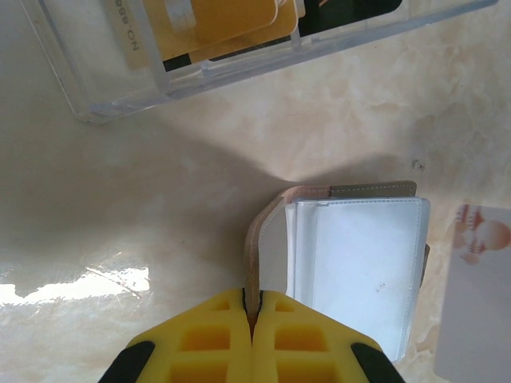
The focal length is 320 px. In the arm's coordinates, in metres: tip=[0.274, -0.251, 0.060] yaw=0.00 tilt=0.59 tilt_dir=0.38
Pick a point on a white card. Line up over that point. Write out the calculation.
White card: at (479, 303)
Spot straight below the gripper: (194, 251)
Gap right in the image ≈ 0.101 m
Gap up in the image ≈ -0.021 m
Image right, in the arm's axes = (cos(yaw), sin(yaw)) = (cos(0.00), sin(0.00)) = (1.000, 0.000)
Image up, in the arm's axes = (-sin(yaw), cos(yaw)) = (0.000, 1.000)
Move = gap right × image right + gap up × image up = 0.101 × (1.000, 0.000) + (-0.021) × (0.000, 1.000) = (0.101, -0.021) m
New position = tip + move = (0.274, -0.251) + (0.101, -0.021) = (0.375, -0.272) m
Length of the move = √(0.101² + (-0.021)²) = 0.103 m
Lined up to begin with (within 0.02 m)? 0.103 ≥ 0.02, so no
